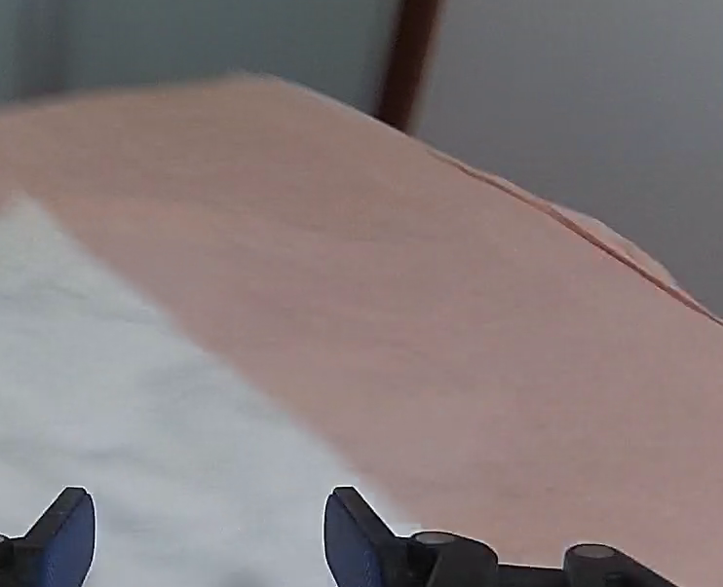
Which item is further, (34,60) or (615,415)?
(34,60)

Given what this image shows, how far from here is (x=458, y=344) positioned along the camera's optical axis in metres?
0.426

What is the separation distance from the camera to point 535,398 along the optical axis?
15.80 inches

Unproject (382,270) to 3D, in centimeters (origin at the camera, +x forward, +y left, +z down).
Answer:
(47.2, -1.4, -1.5)

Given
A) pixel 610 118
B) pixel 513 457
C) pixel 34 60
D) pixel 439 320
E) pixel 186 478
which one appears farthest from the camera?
pixel 610 118

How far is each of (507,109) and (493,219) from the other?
94.3cm

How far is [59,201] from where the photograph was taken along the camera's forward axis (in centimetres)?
44.9

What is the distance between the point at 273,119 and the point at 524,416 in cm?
36.6

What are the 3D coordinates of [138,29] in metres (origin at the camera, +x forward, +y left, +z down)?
(1.038, 0.331, -0.417)

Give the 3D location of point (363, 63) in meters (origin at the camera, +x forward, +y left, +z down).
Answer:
(1.469, -0.017, -0.480)

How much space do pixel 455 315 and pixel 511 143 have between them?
107.7cm

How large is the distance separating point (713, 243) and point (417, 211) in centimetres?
93.3

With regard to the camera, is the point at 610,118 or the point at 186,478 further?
the point at 610,118

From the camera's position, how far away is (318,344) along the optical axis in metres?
0.396

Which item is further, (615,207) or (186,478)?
(615,207)

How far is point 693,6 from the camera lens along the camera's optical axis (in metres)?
1.142

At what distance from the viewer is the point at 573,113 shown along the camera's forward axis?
4.420 feet

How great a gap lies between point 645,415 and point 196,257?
0.291 m

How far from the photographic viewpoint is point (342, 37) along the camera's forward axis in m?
1.386

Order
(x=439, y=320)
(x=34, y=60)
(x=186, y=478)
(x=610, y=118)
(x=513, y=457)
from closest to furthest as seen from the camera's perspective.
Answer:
(x=186, y=478), (x=513, y=457), (x=439, y=320), (x=34, y=60), (x=610, y=118)

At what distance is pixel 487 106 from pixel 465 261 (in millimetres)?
1033

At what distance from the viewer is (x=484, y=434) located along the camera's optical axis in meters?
0.369

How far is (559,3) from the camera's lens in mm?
1292
